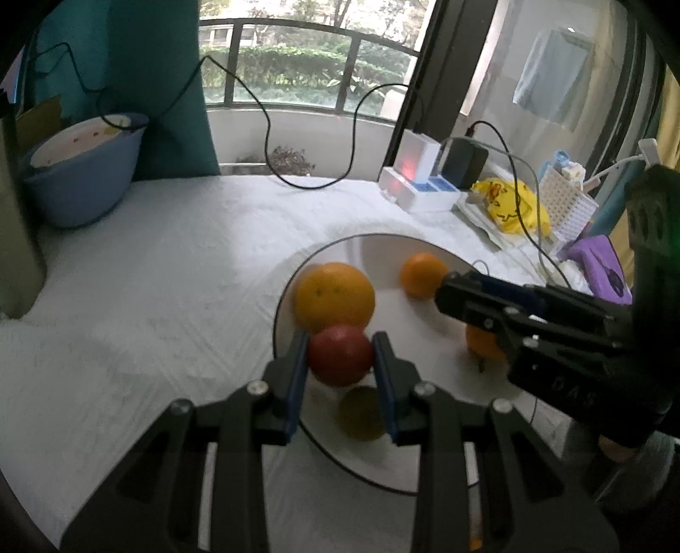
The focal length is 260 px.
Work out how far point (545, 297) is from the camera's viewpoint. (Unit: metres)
Roughly 0.126 metres.
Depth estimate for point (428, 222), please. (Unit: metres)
That's 0.281 metres.
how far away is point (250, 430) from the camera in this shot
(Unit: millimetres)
Point (250, 430) sits about 60 millimetres away.
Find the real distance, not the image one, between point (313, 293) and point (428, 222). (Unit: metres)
About 0.204 metres apart.
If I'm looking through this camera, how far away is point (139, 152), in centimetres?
Maybe 19.8 centimetres.
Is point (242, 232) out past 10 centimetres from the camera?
Yes.
